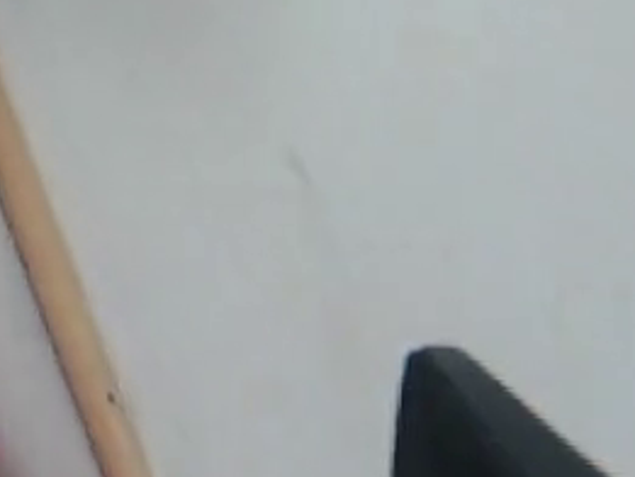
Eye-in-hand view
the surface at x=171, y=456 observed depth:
17.1 centimeters
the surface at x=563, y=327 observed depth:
17.8 centimeters
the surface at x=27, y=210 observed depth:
16.4 centimeters
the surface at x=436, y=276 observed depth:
17.4 centimeters
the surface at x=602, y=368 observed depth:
17.9 centimeters
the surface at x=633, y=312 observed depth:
17.9 centimeters
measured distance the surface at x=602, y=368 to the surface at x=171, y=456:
6.2 centimeters
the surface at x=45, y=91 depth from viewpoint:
16.3 centimeters
